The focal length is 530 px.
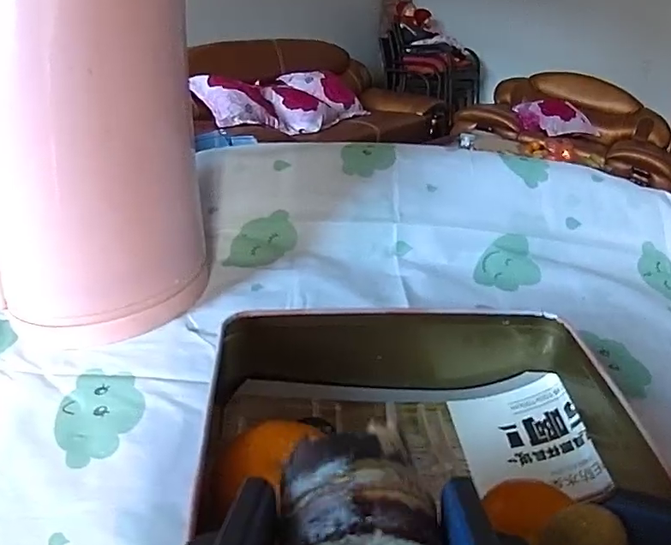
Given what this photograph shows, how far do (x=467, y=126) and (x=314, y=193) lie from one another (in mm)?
3238

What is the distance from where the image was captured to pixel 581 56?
11.940 feet

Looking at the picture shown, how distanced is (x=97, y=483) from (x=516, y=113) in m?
3.608

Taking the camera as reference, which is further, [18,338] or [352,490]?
[18,338]

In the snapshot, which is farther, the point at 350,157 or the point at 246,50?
the point at 246,50

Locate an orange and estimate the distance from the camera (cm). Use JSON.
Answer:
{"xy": [260, 452], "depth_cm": 15.1}

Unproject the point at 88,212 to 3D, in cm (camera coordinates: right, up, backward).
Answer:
(-12.6, 3.5, -24.9)

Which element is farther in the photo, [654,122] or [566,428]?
[654,122]

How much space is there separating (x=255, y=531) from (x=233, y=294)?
235 millimetres

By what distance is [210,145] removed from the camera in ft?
4.999

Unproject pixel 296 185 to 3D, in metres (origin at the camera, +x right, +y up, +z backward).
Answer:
(-0.029, 0.066, -0.395)

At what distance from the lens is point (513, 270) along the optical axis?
14.12 inches

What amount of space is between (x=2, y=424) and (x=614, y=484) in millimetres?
268

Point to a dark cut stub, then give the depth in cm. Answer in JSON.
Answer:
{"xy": [363, 529], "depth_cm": 9.2}

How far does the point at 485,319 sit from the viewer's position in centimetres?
22.0

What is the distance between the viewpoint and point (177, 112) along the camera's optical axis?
27.6 centimetres

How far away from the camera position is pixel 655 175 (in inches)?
111.58

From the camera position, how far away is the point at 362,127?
2807 mm

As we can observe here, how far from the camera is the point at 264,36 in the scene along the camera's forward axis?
3223 mm

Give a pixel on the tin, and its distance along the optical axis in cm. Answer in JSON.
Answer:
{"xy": [637, 448], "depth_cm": 15.4}
